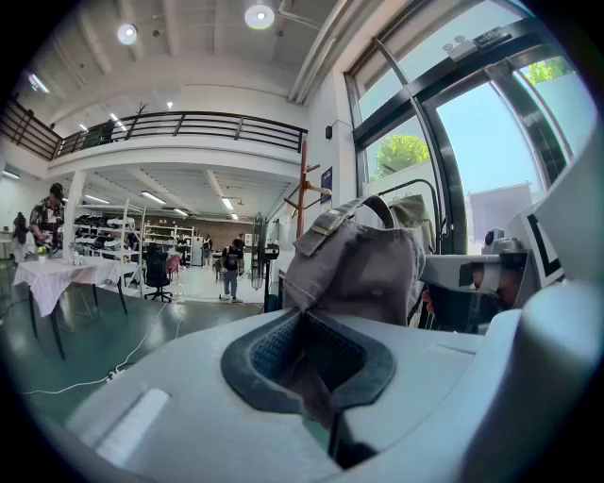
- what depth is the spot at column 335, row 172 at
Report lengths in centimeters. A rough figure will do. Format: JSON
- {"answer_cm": 162}
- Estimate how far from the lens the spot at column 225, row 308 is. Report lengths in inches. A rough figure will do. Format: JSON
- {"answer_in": 93}
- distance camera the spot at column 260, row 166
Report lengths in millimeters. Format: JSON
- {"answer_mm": 2242}
